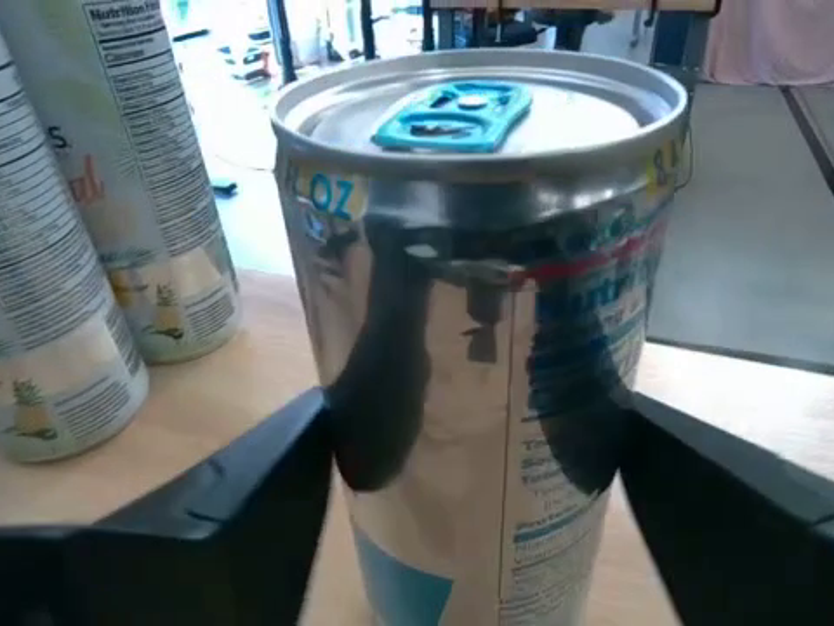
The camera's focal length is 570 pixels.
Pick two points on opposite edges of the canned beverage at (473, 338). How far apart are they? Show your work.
Real size: about 4.7 cm
Endpoints: (311, 338), (643, 338)
Size in the image = 643 - 311 = 332 px
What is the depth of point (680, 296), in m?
2.014
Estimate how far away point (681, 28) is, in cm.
237.9
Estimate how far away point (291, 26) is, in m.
3.950
